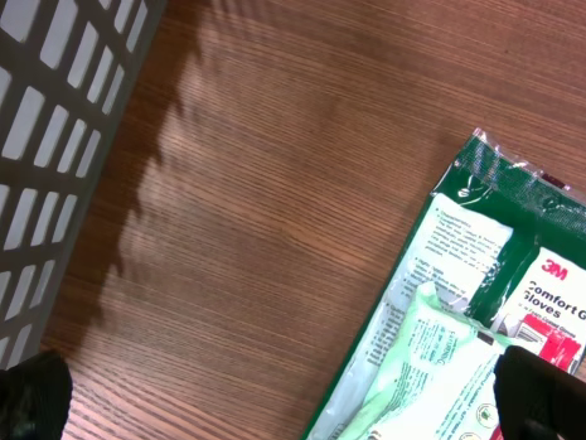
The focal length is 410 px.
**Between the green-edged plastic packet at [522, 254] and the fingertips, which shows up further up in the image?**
The green-edged plastic packet at [522, 254] is further up in the image.

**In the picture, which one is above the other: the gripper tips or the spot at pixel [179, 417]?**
In the picture, the gripper tips are above the spot at pixel [179, 417].

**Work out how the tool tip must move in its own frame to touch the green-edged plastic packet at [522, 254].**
Shift 150 mm to the right, 54 mm down and 150 mm forward.

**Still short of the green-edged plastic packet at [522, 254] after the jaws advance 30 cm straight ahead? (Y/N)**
N

